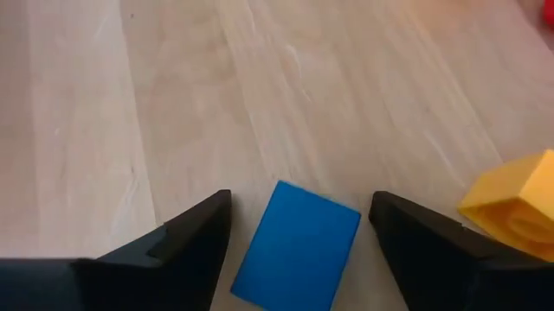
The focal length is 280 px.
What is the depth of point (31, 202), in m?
0.11
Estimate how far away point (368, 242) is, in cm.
9.9
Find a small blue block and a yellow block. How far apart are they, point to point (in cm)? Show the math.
Small blue block: at (291, 269), depth ≈ 8.5 cm
Yellow block: at (506, 204), depth ≈ 8.2 cm
Offset in the image plane ≈ 6.6 cm
Depth offset = 8.5 - 8.2 = 0.3 cm
Total distance = sqrt(offset in the image plane^2 + depth offset^2) = sqrt(6.6^2 + 0.3^2) = 6.6 cm
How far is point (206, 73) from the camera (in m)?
0.12
